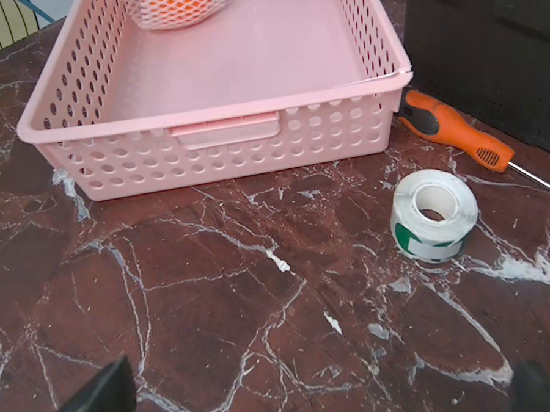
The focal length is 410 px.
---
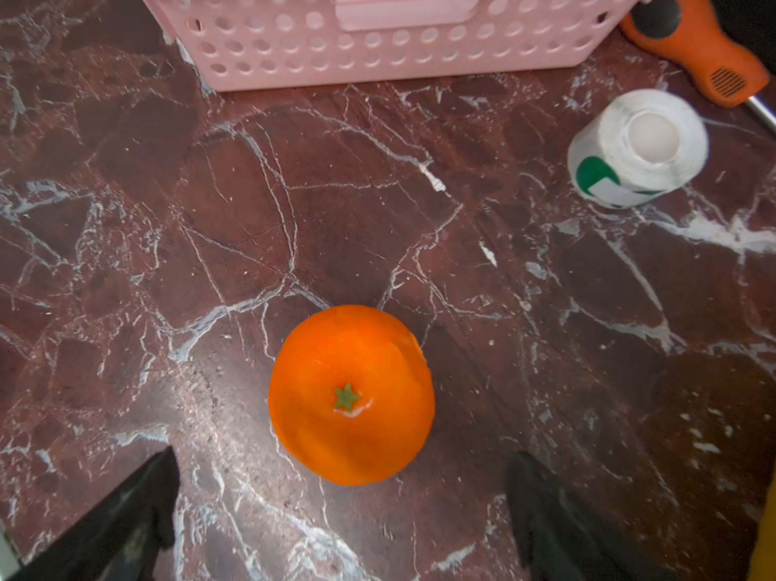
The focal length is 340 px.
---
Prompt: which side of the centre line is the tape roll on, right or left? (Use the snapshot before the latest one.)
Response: right

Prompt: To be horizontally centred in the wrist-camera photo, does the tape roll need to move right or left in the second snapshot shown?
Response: left

